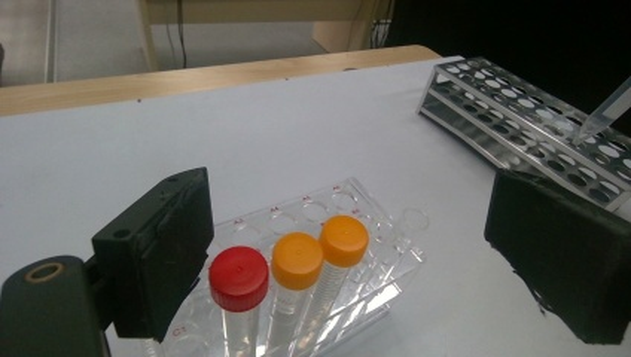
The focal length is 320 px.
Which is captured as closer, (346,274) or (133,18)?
(346,274)

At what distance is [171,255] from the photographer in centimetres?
7.4

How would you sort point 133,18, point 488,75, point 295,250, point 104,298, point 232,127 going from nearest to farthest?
point 104,298 < point 295,250 < point 232,127 < point 488,75 < point 133,18

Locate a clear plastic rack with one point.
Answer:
(337, 206)

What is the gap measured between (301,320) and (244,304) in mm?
64

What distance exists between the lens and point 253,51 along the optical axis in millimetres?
1996

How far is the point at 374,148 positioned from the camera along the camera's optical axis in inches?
15.31

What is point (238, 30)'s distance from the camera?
85.67 inches

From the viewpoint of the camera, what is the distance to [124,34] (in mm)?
1959

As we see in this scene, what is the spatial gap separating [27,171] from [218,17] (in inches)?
52.89

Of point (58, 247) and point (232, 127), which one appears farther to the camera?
point (232, 127)

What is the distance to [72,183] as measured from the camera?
0.928ft

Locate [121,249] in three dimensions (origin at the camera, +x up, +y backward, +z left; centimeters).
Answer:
(-1.3, -6.1, 3.7)

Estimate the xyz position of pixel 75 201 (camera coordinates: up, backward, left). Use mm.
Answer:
(-19, -270, 203)

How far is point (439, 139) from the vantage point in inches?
16.68

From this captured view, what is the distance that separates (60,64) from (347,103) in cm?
184.0

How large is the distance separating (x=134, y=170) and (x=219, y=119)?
0.376ft

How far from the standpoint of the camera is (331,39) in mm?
2095
